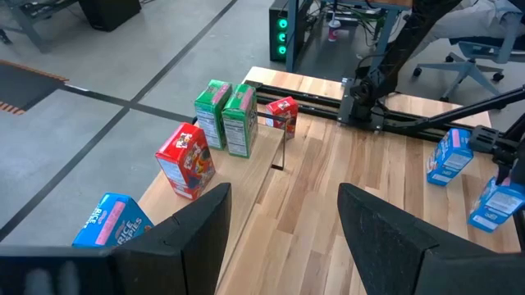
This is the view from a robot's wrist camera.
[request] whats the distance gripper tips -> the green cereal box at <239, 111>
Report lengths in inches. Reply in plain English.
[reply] The green cereal box at <239, 111> is located 13.4in from the end effector's fingertips.
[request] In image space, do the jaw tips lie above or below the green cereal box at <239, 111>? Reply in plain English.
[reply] In the image, the jaw tips are below the green cereal box at <239, 111>.
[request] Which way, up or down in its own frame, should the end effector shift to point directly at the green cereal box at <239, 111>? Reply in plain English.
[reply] In the gripper's own frame, pointing straight at the green cereal box at <239, 111> requires the gripper to move down.
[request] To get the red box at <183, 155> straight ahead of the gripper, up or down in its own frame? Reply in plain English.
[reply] In the gripper frame, pointing straight at the red box at <183, 155> requires the gripper to move down.
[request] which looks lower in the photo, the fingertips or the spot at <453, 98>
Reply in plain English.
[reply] The fingertips are lower in the photo.
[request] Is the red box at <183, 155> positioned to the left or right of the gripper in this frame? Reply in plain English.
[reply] Relative to the end effector, the red box at <183, 155> falls on the left.
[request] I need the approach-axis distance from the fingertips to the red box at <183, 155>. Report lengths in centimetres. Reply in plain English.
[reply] The remaining forward travel before the fingers are even with the red box at <183, 155> is 26.5cm.
